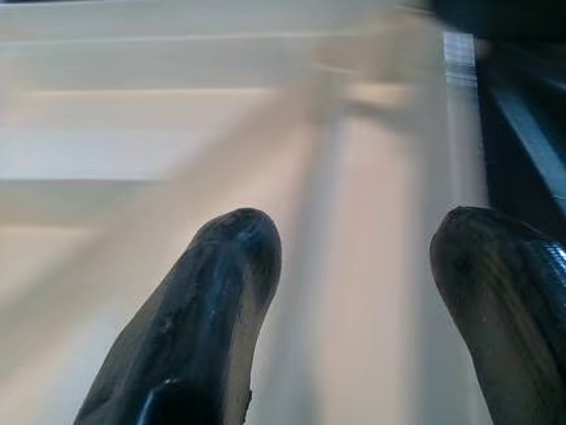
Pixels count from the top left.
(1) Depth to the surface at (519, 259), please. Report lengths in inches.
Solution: 2.8in
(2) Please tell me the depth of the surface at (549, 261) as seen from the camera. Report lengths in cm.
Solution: 6.9cm
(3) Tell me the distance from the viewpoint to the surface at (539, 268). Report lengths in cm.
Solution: 6.8cm
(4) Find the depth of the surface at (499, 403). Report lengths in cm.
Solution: 7.4cm
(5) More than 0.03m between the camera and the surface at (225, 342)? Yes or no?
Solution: yes
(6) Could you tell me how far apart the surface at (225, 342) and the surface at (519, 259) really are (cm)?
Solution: 4.1cm
